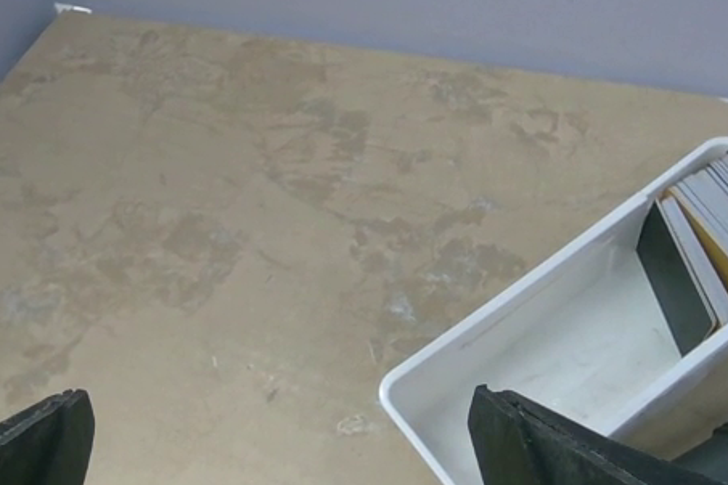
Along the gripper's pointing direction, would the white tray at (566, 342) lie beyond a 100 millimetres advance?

yes

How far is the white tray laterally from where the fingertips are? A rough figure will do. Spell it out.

one hundred seventy-eight millimetres to the right

